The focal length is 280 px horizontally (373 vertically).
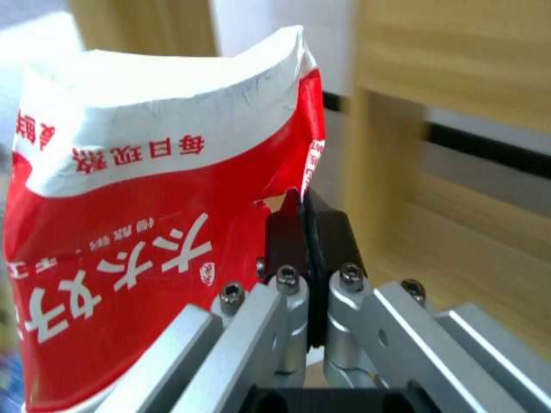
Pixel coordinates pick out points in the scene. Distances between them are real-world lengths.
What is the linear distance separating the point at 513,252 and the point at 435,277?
150 mm

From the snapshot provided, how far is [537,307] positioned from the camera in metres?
0.47

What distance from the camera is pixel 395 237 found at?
595mm

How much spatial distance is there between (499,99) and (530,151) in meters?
0.75

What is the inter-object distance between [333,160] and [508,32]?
71.7 cm

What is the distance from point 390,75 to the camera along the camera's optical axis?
25.7 centimetres

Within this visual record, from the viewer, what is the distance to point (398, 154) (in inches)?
17.49

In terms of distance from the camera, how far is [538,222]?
22.08 inches

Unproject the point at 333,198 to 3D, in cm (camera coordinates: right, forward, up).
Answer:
(16.7, 80.9, 1.8)

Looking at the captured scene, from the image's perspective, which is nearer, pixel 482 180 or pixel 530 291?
pixel 530 291

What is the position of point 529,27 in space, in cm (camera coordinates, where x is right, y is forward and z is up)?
(17.1, 18.6, 9.1)

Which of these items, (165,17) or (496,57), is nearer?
(496,57)

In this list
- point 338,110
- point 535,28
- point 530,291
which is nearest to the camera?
point 535,28

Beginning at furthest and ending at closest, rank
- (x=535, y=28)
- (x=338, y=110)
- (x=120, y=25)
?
(x=338, y=110) → (x=120, y=25) → (x=535, y=28)

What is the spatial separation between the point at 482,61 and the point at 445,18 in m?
0.04

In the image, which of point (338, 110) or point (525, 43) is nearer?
point (525, 43)

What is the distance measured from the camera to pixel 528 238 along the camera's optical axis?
53.5 centimetres

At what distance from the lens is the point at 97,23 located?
0.67m

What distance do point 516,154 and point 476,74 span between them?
76.6 centimetres

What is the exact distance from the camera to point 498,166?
0.81 meters

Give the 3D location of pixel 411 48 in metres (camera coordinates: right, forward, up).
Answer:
(0.116, 0.236, 0.102)

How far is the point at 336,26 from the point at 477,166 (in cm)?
56.7

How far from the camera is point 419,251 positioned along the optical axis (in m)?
0.57
